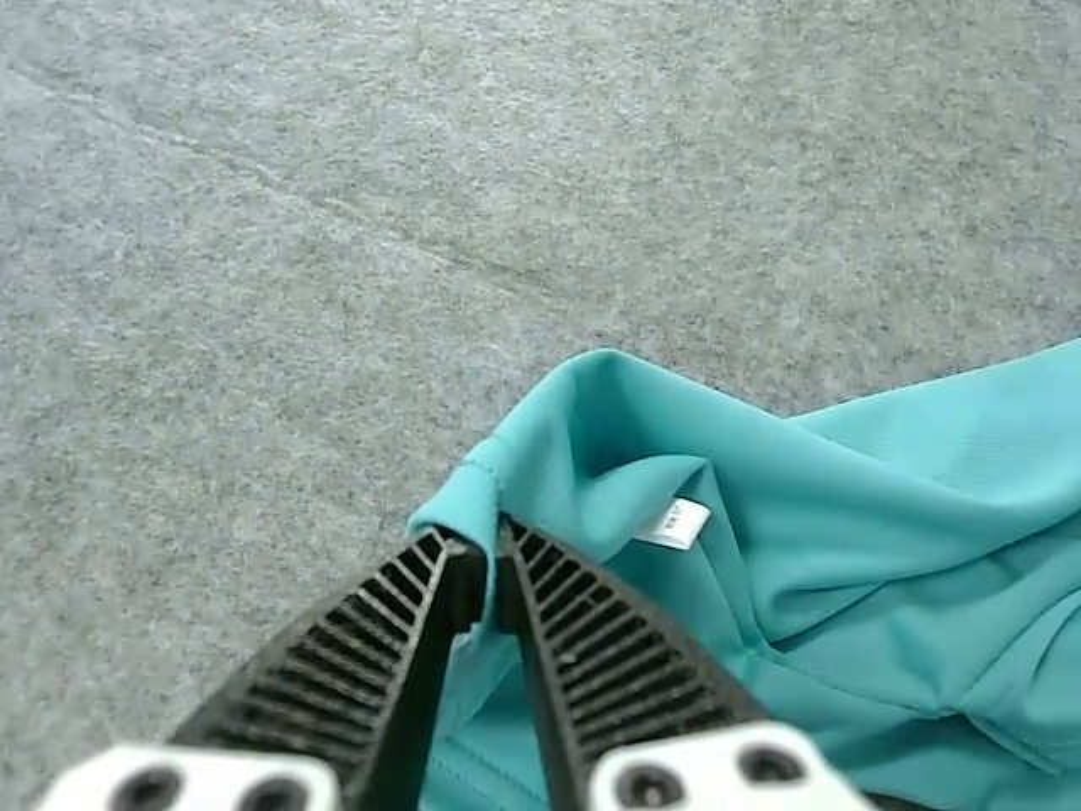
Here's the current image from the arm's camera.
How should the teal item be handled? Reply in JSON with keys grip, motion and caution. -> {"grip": "pinch firmly at the hemmed edge", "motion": "lift slowly and let the folds fall open", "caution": "avoid yanking, it could stretch or slip out"}
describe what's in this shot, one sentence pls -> A black ribbed gripper with white mounts is pinching the edge of a teal piece of fabric with a small white tag, lying on a gray felt-like surface.
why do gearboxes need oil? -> Oil reduces friction and wear between the gear teeth and helps carry away heat.
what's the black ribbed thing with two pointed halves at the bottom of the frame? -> Robot gripper fingers
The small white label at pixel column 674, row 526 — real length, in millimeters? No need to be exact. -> 14 mm
